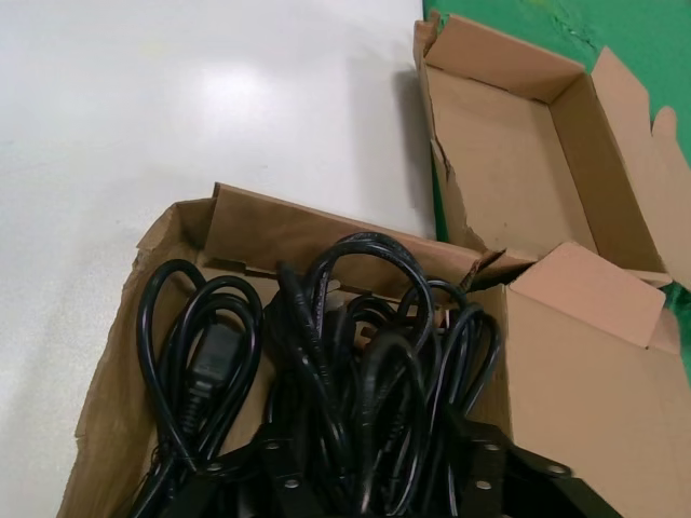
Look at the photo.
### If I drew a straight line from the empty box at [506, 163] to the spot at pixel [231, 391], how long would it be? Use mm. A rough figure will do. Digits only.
331

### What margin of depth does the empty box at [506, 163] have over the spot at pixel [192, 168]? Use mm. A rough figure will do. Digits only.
112

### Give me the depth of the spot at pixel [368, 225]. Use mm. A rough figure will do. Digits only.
254

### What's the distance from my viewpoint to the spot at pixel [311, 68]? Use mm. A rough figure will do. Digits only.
379

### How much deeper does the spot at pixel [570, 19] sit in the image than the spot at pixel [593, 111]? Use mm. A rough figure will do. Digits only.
167

